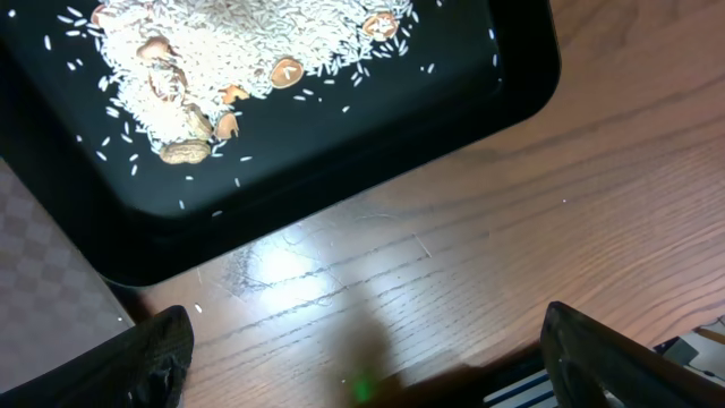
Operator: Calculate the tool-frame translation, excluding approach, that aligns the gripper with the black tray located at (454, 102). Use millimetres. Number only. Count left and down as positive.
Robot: [-59, -33]
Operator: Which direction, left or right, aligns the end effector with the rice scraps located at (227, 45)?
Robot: left
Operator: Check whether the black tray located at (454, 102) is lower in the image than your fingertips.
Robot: no
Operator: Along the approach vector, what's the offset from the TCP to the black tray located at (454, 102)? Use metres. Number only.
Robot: 0.163
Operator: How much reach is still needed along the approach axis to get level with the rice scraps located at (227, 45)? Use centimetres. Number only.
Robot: 14.3
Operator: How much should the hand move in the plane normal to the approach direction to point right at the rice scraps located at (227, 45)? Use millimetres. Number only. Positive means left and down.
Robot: [72, -66]
